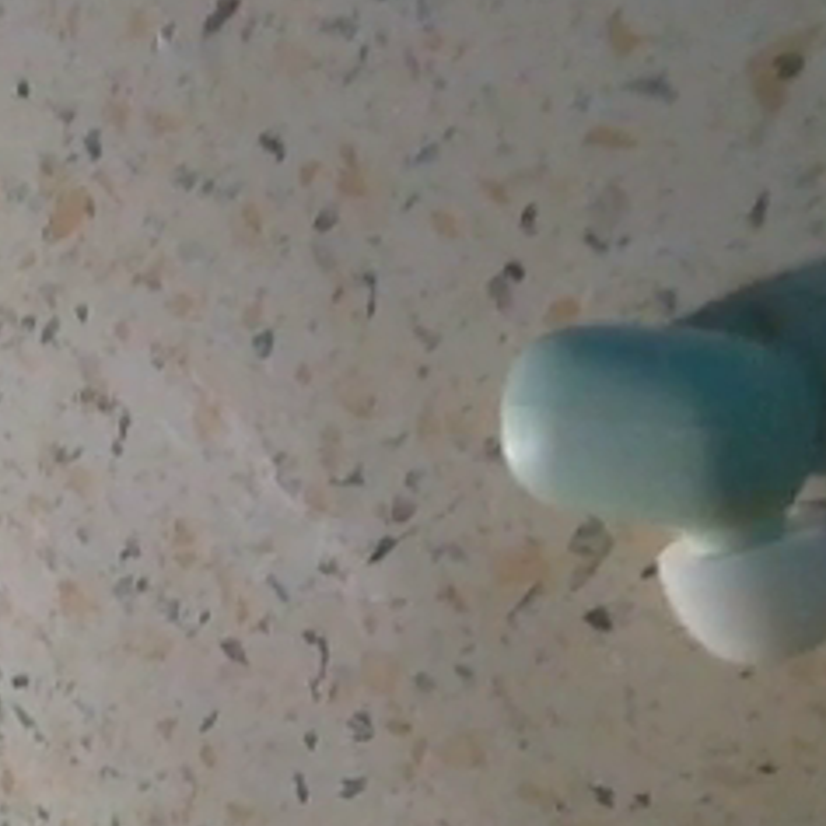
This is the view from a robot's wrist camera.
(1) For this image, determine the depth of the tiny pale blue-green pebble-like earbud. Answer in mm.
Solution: 95
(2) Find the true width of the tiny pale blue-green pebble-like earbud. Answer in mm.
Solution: 14
